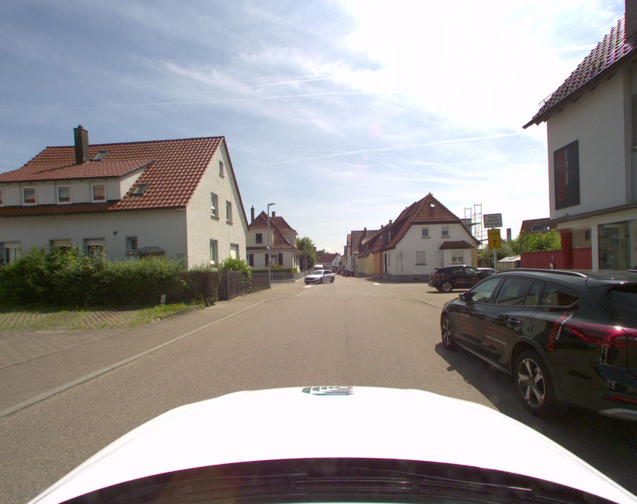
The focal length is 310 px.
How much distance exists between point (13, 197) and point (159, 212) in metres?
7.64

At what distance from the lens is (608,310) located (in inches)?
102

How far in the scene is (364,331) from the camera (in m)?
7.49

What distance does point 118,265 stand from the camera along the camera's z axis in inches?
501

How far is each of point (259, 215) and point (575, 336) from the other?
43.6 m

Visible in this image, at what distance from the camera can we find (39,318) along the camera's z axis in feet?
33.6

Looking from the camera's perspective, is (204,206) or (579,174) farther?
(204,206)

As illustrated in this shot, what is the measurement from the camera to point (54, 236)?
50.9 feet

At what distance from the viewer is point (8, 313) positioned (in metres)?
11.5

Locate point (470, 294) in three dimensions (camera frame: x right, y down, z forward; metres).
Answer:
(2.57, 0.72, 5.24)

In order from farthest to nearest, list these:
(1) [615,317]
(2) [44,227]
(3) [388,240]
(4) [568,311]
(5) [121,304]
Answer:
(3) [388,240] > (2) [44,227] > (5) [121,304] > (4) [568,311] > (1) [615,317]

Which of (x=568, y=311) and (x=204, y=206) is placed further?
(x=204, y=206)

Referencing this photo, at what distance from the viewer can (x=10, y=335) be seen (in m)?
7.61

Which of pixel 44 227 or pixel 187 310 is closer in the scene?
pixel 187 310

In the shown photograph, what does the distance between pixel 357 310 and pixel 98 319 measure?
27.7 feet

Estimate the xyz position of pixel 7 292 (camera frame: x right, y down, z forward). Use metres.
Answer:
(-12.30, 1.61, 12.55)

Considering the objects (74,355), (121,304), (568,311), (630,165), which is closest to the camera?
(568,311)

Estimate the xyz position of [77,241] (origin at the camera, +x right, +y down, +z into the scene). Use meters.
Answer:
(-11.73, -0.51, 15.46)

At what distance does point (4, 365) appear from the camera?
5.12 meters

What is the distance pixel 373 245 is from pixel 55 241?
47701mm

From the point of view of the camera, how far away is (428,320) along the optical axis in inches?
361

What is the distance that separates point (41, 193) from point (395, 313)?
17.8 m

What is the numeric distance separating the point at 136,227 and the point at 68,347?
1008cm
